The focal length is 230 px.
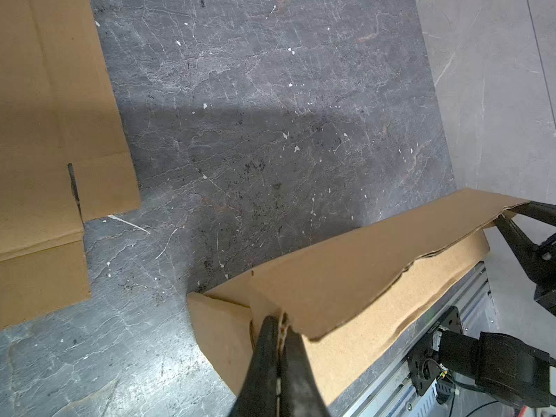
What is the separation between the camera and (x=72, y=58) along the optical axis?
0.660ft

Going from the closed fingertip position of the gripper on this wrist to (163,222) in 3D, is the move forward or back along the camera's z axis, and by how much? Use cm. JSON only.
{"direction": "forward", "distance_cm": 13.8}

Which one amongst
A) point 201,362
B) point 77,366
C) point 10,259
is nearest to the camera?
point 10,259

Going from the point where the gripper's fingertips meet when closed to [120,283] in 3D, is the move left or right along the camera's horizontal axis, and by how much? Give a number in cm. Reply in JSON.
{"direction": "left", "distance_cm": 14.1}

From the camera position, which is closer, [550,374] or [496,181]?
[550,374]

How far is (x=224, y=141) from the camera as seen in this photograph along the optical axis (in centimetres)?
27.5

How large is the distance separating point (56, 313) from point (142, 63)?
0.224 meters

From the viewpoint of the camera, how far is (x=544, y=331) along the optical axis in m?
0.587

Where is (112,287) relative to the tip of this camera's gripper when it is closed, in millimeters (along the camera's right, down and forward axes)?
(-145, 18, 114)

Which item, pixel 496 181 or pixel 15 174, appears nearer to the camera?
pixel 15 174

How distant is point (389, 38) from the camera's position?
0.496 m

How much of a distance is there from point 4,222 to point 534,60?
877mm

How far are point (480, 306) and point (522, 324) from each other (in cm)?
12.8

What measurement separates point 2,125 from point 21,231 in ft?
0.255

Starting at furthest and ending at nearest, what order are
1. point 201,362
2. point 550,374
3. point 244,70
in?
point 550,374 > point 244,70 > point 201,362

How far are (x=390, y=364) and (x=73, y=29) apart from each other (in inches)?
22.64

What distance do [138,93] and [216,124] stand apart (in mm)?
81

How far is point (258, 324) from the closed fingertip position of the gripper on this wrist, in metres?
0.019

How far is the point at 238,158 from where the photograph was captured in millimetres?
283

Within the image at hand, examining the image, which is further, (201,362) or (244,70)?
(244,70)

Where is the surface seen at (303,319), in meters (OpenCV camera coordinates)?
(0.010, 0.039, 0.090)

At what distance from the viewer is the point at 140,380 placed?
217 mm

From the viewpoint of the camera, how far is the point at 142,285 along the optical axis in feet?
0.729

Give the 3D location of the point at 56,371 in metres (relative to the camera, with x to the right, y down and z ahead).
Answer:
(-0.172, 0.118, 0.188)

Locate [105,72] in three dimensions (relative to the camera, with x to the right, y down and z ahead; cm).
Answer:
(-15.9, -11.8, 21.1)

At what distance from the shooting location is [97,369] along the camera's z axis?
201mm

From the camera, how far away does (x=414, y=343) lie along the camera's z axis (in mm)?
444
